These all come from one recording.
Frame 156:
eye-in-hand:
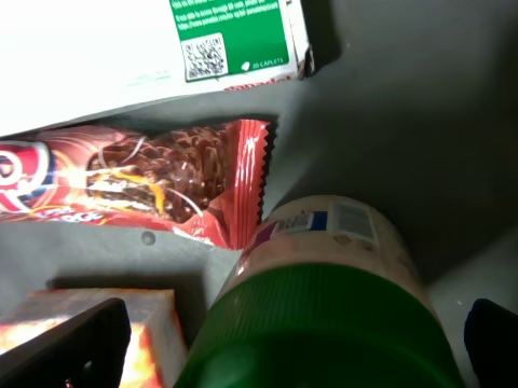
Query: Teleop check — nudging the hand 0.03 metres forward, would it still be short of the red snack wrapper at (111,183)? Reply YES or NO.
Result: YES.
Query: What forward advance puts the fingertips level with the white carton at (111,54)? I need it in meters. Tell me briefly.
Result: About 0.051 metres, forward only.
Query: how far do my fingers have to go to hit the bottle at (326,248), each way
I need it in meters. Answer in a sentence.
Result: I'd say 0.008 metres right, 0.022 metres up and 0.001 metres forward.
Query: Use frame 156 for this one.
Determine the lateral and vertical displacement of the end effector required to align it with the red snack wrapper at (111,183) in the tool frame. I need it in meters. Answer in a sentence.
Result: Move 0.066 metres left and 0.020 metres up.
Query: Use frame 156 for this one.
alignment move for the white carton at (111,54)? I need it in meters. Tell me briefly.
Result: About 0.059 metres left and 0.063 metres up.
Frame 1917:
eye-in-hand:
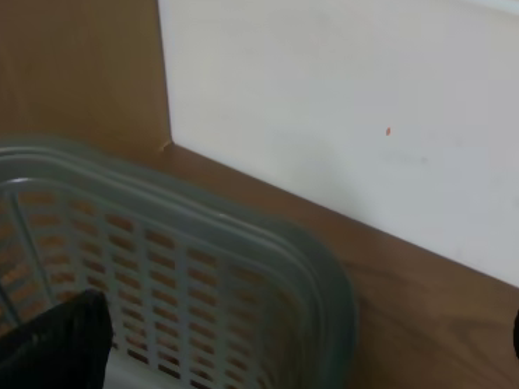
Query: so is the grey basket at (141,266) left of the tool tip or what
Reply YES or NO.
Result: YES.
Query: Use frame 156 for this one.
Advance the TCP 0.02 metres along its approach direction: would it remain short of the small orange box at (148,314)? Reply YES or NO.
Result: YES.
